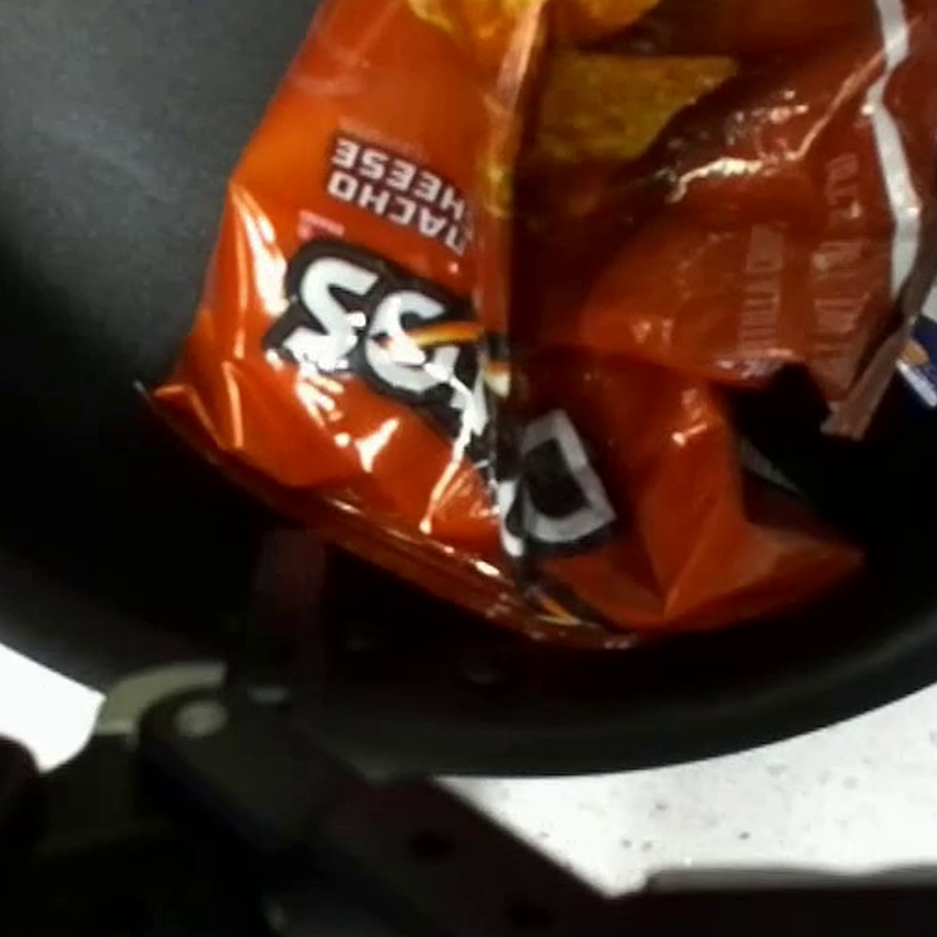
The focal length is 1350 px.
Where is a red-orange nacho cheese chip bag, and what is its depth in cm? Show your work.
Pixel: (585, 186)
Opposite edges: (290, 72), (916, 294)
Size in the image = sqrt((916 - 290)**2 + (294 - 72)**2) = 664 px
Physical size ~ 9.1 cm
Depth = focal length * physical size / size in the image = 1350 * 9.1 / 664 = 18.5 cm
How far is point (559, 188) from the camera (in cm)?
18.4
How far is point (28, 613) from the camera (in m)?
0.191
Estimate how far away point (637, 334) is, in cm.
18.7
